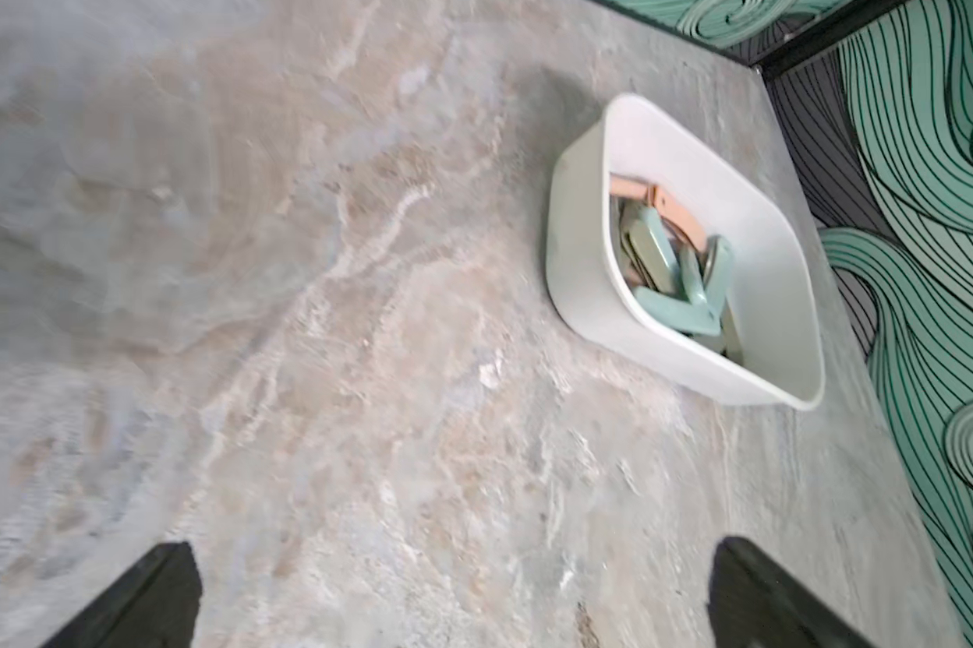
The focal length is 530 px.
Query: Along the gripper's forward direction, how far do the fingertips have left to the white storage box at <637, 144>? I need it in cm. No need to be exact. Answer in a sentence.
Result: Depth-wise, along the approach, the white storage box at <637, 144> lies in front of the fingers by 34 cm.
Query: Relative to the gripper, how far over to the left or right is the white storage box at <637, 144>? I need it in cm. No need to be exact. Answer in a sentence.
Result: I need to move sideways to line up with the white storage box at <637, 144>, and the move is 15 cm right.
